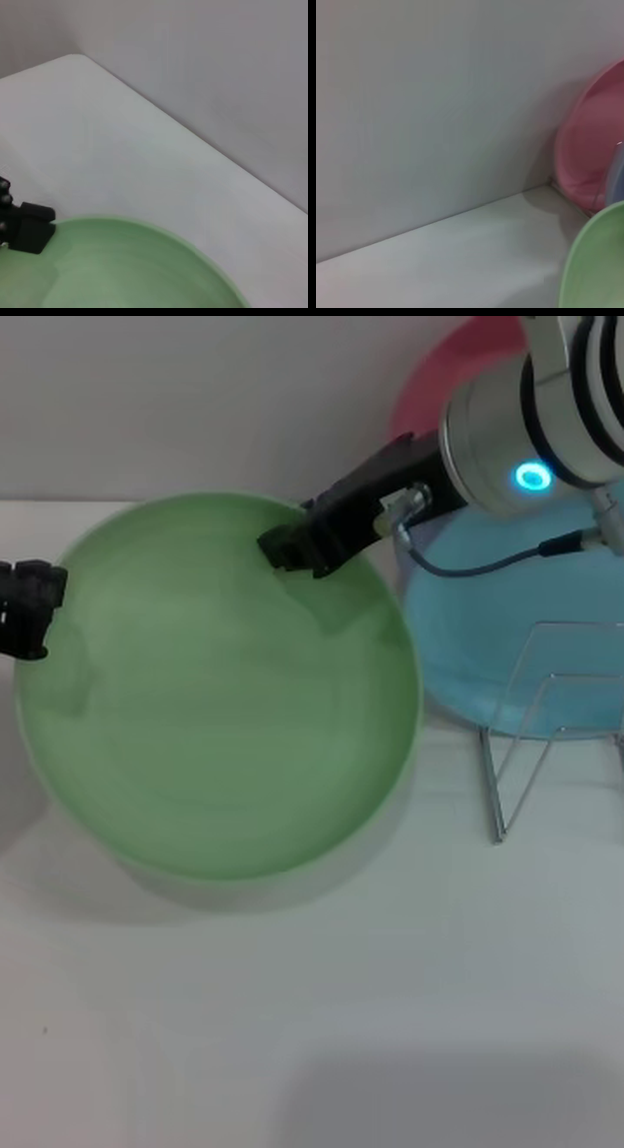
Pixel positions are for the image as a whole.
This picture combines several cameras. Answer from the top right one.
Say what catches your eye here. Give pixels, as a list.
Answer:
- green plate (607, 257)

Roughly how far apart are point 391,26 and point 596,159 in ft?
0.929

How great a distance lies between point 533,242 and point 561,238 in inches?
1.32

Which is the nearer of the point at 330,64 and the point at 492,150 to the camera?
the point at 330,64

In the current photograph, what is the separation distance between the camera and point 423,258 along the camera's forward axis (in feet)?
1.405

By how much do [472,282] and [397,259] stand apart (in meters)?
0.086

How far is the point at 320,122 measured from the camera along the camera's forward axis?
324 millimetres

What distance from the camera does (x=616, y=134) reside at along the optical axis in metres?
0.463

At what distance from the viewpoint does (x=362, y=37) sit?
30.1 cm

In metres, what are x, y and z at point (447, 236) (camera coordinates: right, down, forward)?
(-0.026, 0.097, 0.457)

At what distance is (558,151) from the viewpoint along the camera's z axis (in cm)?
42.8

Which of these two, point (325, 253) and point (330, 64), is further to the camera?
point (325, 253)

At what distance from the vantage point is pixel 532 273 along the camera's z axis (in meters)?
0.417

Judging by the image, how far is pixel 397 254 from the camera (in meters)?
0.432

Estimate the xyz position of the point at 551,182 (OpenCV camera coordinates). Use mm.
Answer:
(112, 40, 542)

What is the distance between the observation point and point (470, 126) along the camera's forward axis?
408mm

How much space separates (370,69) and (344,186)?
0.122 metres
